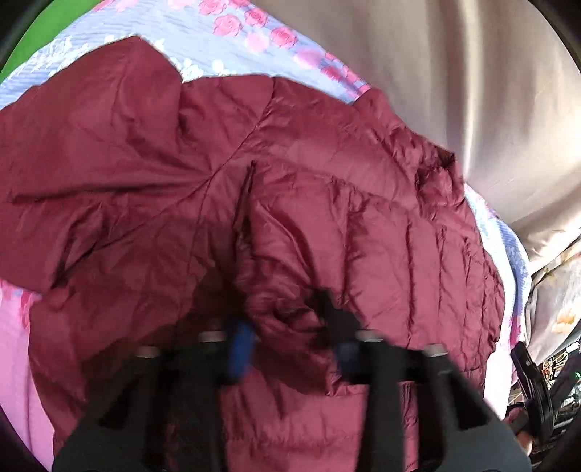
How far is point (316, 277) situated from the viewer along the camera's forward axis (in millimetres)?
128

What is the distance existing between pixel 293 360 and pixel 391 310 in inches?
3.53

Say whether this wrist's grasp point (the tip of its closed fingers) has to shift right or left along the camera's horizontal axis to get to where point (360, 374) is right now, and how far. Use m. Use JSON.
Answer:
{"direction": "right", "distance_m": 0.025}

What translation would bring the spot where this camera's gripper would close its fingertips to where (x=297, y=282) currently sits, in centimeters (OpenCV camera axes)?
(0.5, -1.0, -0.8)

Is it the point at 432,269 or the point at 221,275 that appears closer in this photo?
the point at 221,275

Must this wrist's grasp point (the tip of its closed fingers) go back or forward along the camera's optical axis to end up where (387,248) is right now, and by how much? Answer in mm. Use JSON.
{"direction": "forward", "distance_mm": 37}

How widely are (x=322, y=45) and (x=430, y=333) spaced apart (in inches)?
13.90

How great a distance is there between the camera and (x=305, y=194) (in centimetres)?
14.9

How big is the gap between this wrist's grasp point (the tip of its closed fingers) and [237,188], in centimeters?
7.6

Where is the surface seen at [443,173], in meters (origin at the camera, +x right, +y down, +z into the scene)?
(0.197, -0.082, 0.229)

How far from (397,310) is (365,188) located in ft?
0.342

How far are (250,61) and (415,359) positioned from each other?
0.972 feet

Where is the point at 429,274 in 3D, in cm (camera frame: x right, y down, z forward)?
(13.2, 3.5, 18.0)

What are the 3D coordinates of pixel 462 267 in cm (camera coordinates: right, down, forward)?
(20.8, 3.6, 20.8)

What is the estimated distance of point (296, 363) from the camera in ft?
0.337

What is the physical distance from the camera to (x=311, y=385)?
0.104 meters

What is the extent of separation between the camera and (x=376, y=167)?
187 mm

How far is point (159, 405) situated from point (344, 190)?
6.87 inches

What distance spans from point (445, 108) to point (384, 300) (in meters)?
0.297

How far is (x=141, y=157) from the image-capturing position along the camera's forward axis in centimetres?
11.0

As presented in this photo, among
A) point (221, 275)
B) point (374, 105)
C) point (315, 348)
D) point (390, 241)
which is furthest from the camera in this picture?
point (374, 105)

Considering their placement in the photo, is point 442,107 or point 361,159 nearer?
point 361,159

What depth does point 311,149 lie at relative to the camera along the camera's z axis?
0.163 meters

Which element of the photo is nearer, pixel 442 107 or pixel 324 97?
pixel 324 97

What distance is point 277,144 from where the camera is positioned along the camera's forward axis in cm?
15.5

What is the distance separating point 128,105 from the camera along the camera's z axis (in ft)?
0.316

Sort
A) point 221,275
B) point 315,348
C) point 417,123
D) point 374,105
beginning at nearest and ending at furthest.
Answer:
point 315,348 → point 221,275 → point 374,105 → point 417,123
